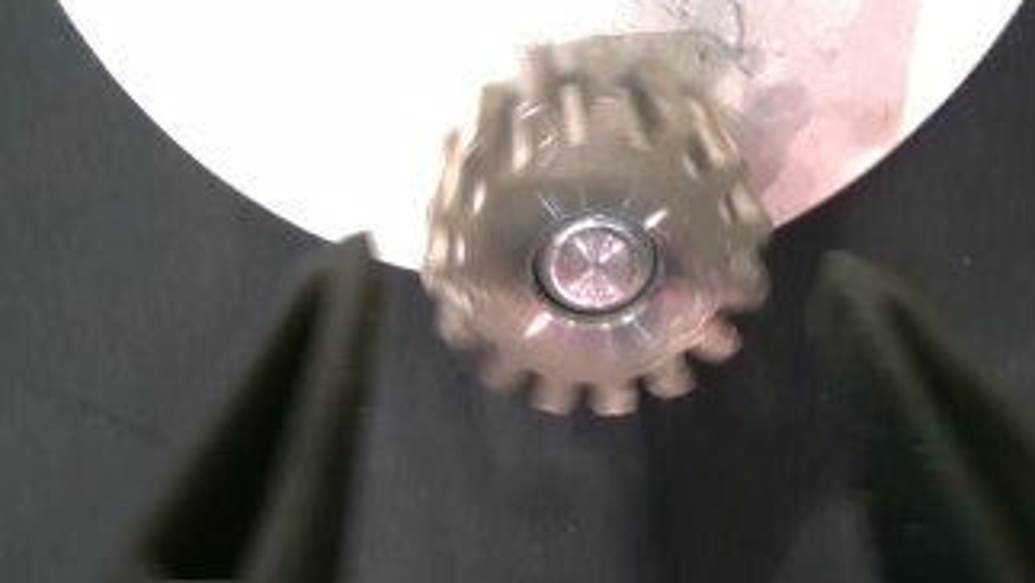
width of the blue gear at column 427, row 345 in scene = not in this picture
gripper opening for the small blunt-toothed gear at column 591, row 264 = 4 centimetres
